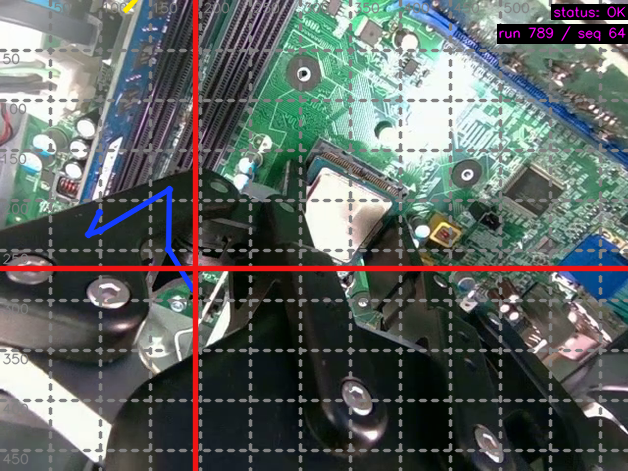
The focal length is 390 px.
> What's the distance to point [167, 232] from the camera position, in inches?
about 3.4 in
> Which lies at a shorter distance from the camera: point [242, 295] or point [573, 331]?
point [242, 295]
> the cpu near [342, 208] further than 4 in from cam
yep
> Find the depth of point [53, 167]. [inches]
about 5.8 in
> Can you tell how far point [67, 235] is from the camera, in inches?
about 2.7 in
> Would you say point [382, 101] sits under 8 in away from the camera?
yep
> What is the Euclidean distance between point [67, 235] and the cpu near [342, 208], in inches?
about 3.9 in
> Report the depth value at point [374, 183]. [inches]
about 6.0 in
